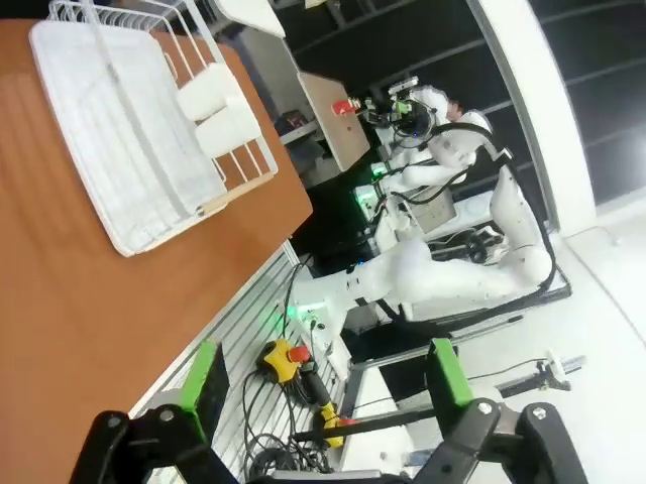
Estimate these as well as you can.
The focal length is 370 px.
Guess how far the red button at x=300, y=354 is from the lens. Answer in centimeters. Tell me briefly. About 79 cm.
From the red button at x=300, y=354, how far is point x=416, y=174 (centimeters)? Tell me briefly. About 134 cm apart.
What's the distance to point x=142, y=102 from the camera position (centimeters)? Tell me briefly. 57 cm.
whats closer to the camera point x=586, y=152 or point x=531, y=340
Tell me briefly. Looks like point x=531, y=340.
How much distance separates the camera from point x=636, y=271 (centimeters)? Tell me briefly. Around 269 cm.
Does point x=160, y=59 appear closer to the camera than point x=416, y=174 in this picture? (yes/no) Yes
